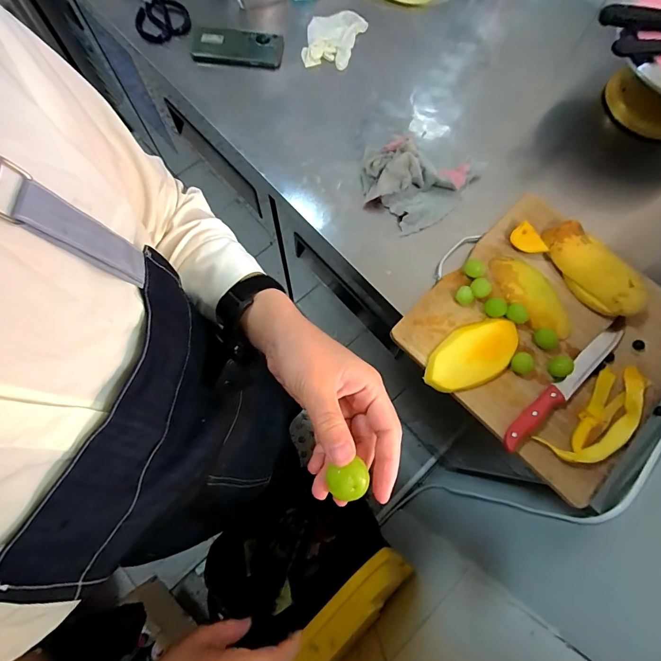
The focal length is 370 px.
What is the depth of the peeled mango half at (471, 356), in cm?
52.3
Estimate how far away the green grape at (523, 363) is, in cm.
52.2
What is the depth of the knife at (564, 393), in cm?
52.1
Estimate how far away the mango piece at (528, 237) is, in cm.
57.8
